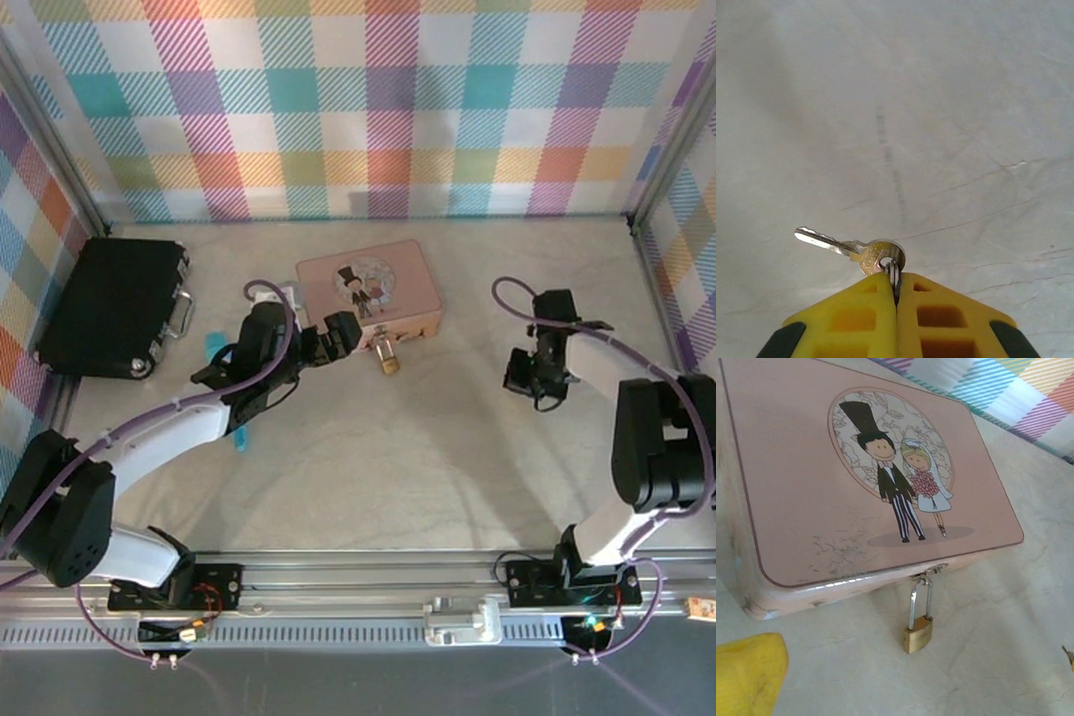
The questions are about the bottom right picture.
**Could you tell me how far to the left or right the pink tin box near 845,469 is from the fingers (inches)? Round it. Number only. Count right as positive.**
-2

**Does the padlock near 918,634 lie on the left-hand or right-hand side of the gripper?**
left

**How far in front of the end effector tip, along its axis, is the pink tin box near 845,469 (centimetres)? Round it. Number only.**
13

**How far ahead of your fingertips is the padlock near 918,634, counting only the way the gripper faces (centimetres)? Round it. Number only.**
13

